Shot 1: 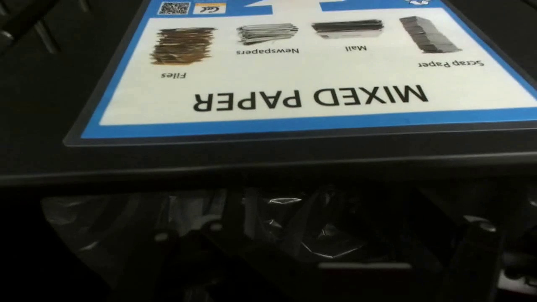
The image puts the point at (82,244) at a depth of 25.5 centimeters.
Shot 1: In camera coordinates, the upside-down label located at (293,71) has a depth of 21.9 centimeters.
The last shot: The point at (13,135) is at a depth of 17.9 centimeters.
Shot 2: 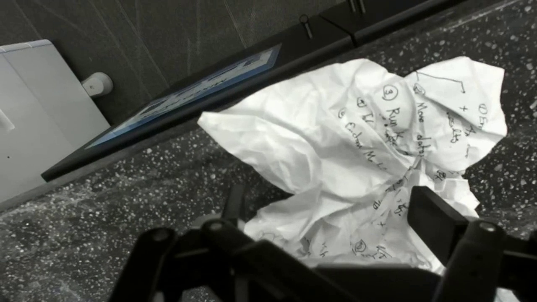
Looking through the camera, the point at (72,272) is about 25.0 centimeters away.
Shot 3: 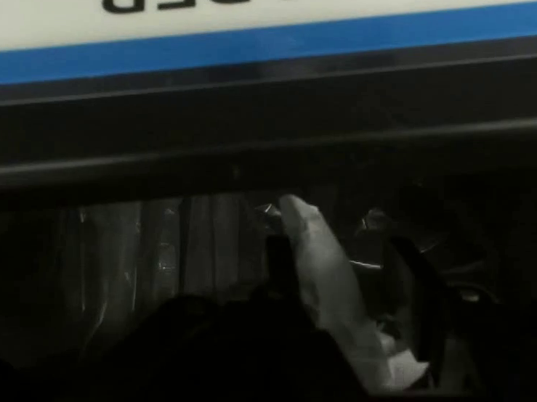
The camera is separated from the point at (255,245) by 51.6 centimeters.
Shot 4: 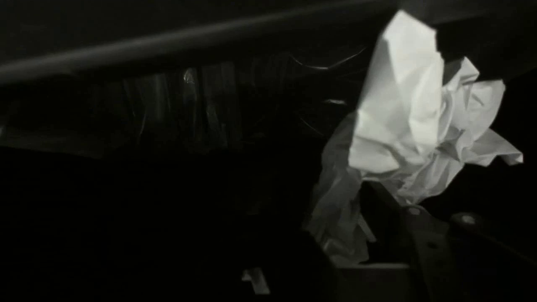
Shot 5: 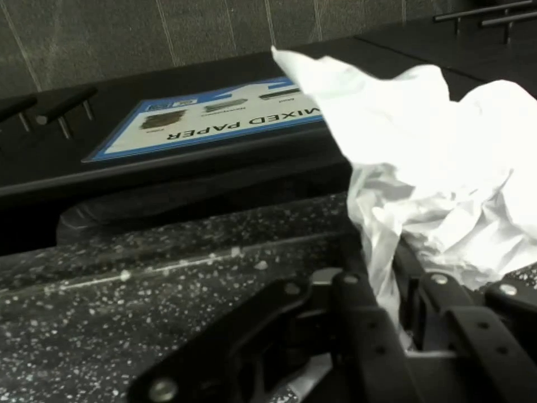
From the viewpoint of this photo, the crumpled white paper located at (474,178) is 13.7 centimeters away.
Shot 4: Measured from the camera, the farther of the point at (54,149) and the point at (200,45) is the point at (54,149).
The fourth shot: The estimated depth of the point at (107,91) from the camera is 31.4 centimeters.
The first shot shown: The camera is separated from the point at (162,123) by 18.4 centimeters.
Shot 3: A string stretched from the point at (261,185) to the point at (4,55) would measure 7.3 centimeters.
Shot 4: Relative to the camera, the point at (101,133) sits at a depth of 30.4 centimeters.
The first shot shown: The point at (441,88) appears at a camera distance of 20.4 centimeters.
